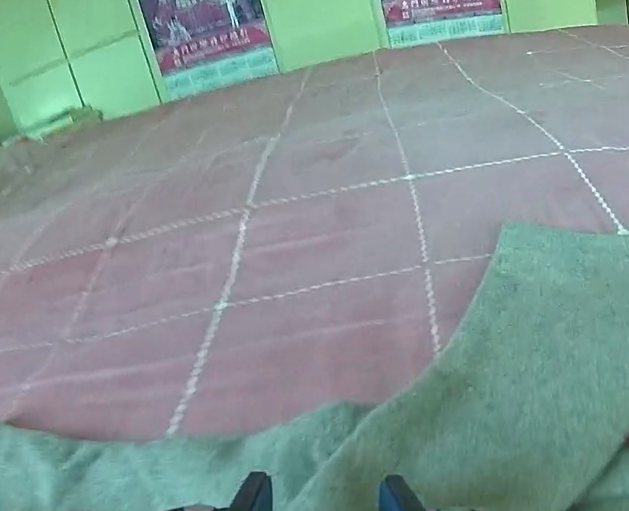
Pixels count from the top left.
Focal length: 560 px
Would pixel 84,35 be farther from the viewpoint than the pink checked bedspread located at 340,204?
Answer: yes
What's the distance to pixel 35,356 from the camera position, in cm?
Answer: ~41.8 cm
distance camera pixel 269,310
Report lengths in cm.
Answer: ~38.5 cm
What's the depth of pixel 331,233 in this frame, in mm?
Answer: ~459 mm
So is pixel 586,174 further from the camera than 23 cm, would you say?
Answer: yes
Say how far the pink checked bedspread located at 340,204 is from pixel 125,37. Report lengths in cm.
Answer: ~157.4 cm
